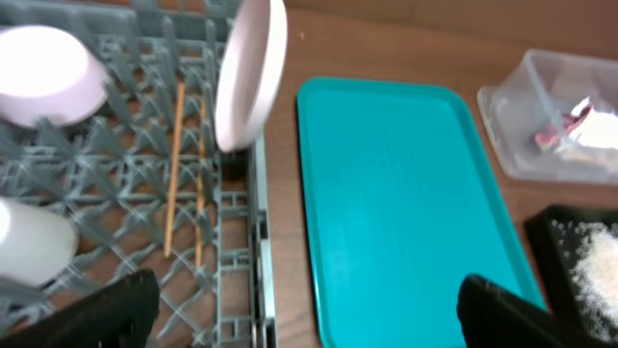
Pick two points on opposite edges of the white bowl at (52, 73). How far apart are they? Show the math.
True size ≈ 10.8 cm
Edge pixels: (54, 28), (54, 124)
Size in the image = 124 − 28 = 96 px
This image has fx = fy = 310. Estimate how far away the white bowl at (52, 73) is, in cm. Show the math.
Distance = focal length × true size / size in the image = 310 × 10.8 / 96 = 34.9 cm
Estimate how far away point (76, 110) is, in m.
0.347
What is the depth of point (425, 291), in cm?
39.6
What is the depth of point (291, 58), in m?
0.534
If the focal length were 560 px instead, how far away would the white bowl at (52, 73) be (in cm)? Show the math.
Distance = focal length × true size / size in the image = 560 × 10.8 / 96 = 63.0 cm
